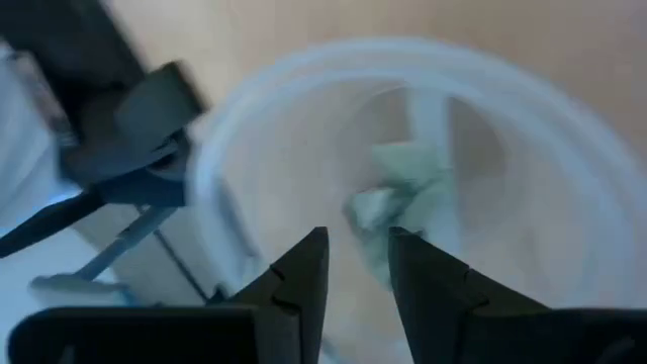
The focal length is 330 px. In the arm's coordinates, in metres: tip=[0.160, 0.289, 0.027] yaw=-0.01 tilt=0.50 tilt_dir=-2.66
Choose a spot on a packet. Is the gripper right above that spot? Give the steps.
Packet: pixel (398, 202)
Going straight down, the gripper lands at: (383, 194)
Error right in the image ≈ 0.006 m
Error up in the image ≈ -0.004 m
Image right, in the arm's axes = (cos(yaw), sin(yaw)) = (cos(-0.01), sin(-0.01)) = (1.000, -0.010)
Image up, in the arm's axes = (-sin(yaw), cos(yaw)) = (0.010, 1.000)
Move = error right × image right + error up × image up = 0.006 × (1.000, -0.010) + (-0.004) × (0.010, 1.000) = (0.006, -0.004) m
Target = tip + move = (0.160, 0.289) + (0.006, -0.004) = (0.166, 0.285) m
Length of the move = √(0.006² + (-0.004)²) = 0.007 m
Lined up (within 0.02 m)? 0.007 < 0.02, so yes
